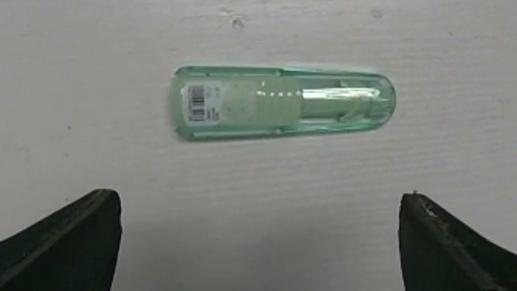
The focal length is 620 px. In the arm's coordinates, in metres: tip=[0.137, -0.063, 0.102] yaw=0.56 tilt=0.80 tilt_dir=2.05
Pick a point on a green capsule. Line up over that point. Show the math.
Green capsule: pixel (283, 103)
Going straight down, the gripper lands at: (248, 157)
Gap right in the picture ≈ 0.012 m
Gap up in the picture ≈ 0.022 m
Picture right, in the arm's axes = (cos(yaw), sin(yaw)) = (cos(0.56), sin(0.56)) = (0.847, 0.531)
Picture up, in the arm's axes = (-sin(yaw), cos(yaw)) = (-0.531, 0.847)
Move = gap right × picture right + gap up × picture up = 0.012 × (0.847, 0.531) + 0.022 × (-0.531, 0.847) = (-0.002, 0.025) m
Goal = tip + move = (0.137, -0.063) + (-0.002, 0.025) = (0.135, -0.038) m
Distance to move = √((-0.002)² + 0.025²) = 0.025 m
Already lined up (within 0.02 m)? 0.025 ≥ 0.02, so no
